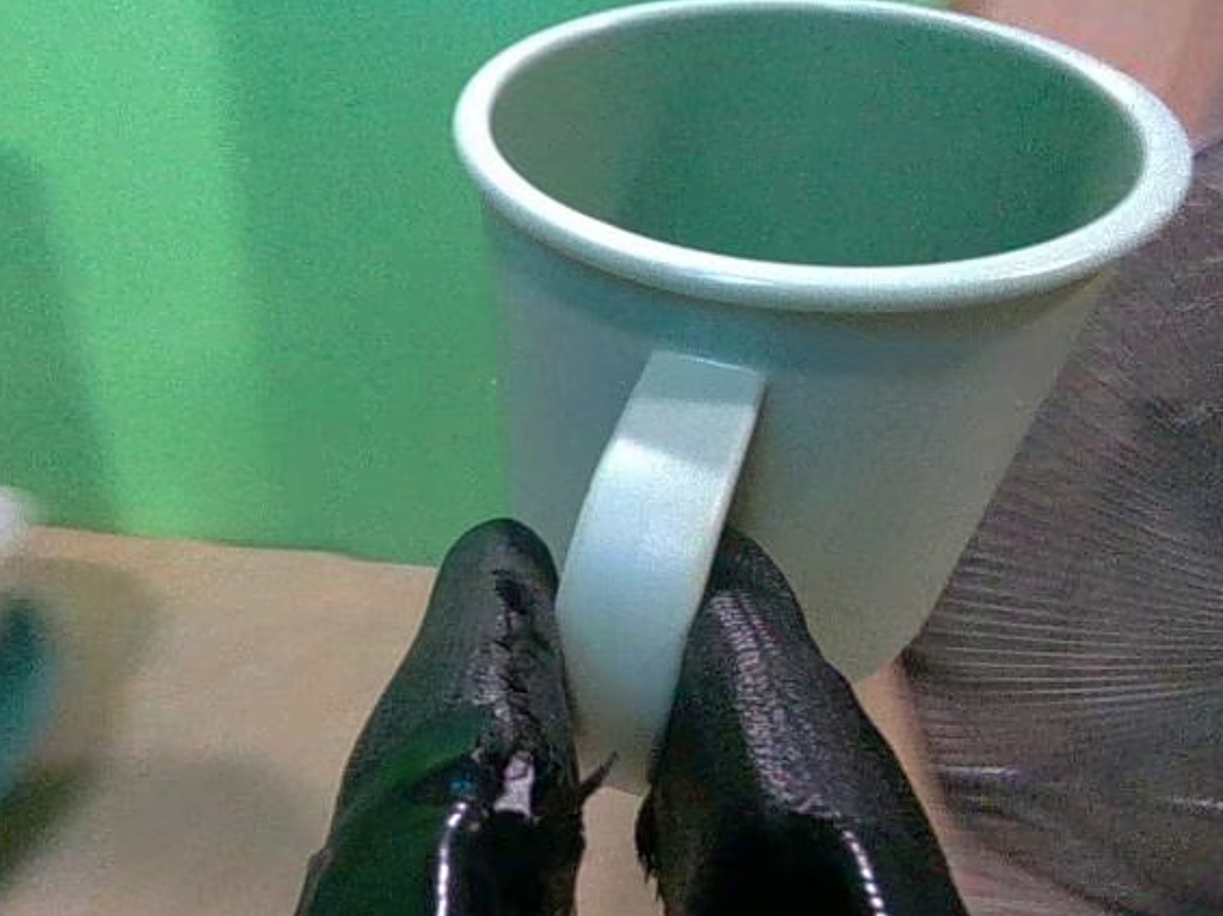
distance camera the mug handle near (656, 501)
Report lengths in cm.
around 7.3cm
